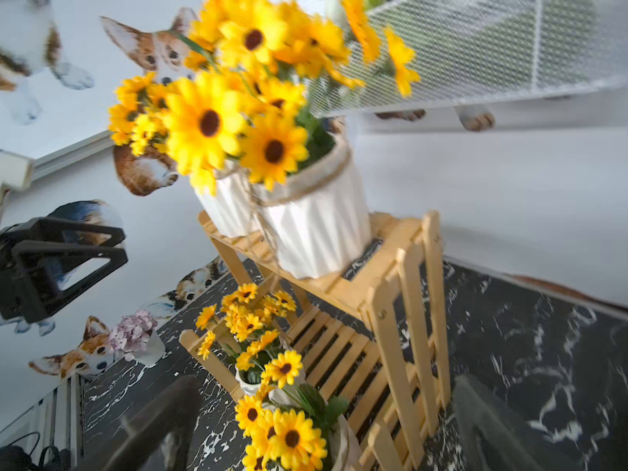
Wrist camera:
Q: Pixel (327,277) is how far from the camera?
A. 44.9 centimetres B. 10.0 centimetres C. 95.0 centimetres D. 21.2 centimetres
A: D
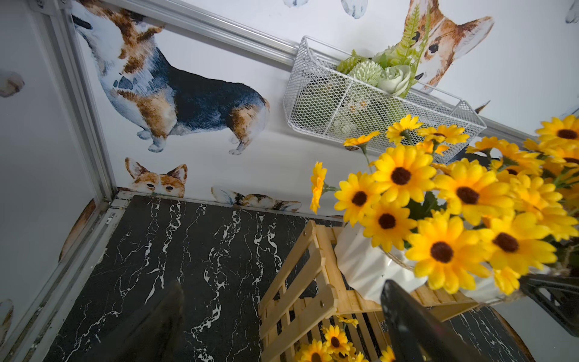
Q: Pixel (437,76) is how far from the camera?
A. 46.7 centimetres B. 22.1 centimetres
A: A
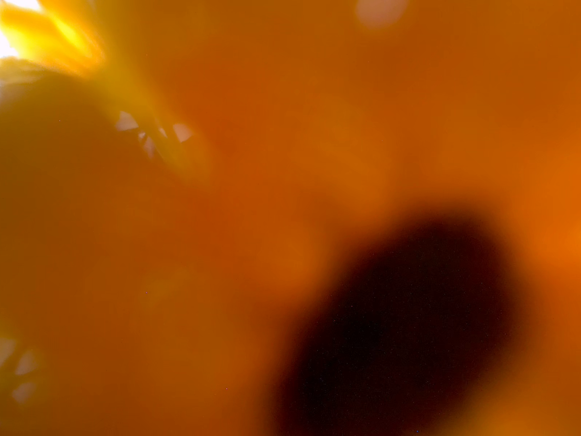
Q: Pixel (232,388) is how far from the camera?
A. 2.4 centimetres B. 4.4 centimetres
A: B
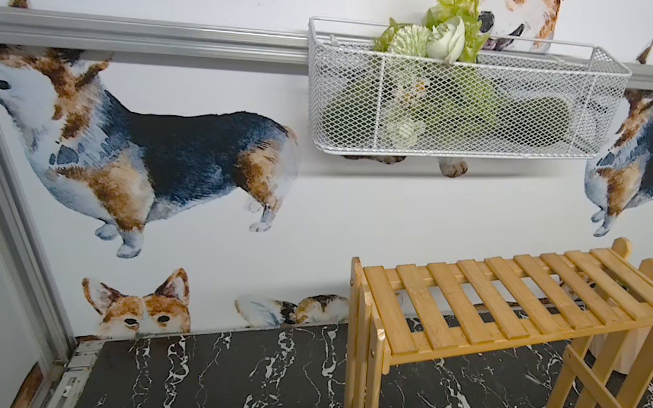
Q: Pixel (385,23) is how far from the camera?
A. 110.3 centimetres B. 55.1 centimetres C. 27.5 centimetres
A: B
